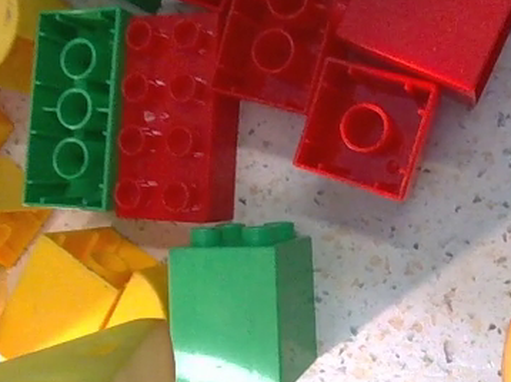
Measured against the green lego located at 243,278, the green brick located at 72,167 falls to the left in the image.
In this shot, the vertical image direction of the green brick located at 72,167 with respect to the green lego located at 243,278 is up.
